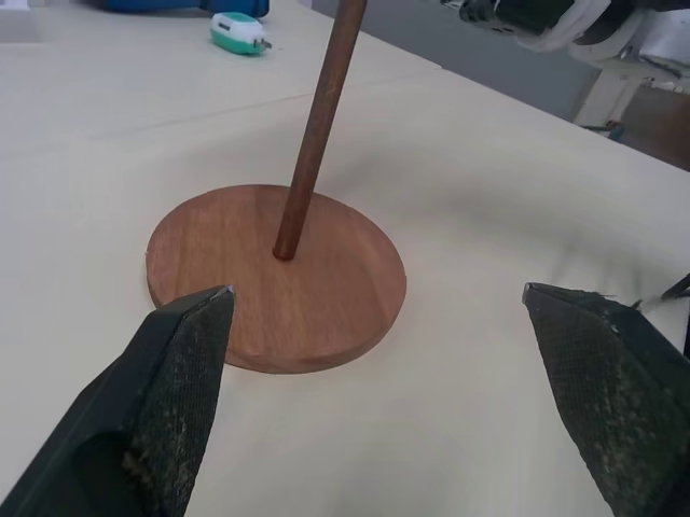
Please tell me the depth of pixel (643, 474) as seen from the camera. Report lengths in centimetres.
About 6 cm
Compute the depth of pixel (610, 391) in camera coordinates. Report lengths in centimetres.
About 7 cm
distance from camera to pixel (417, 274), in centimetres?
About 26 cm
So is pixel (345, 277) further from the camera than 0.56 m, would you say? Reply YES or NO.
NO
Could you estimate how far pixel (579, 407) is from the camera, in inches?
About 3 in
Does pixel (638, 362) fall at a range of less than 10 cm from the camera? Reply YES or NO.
YES
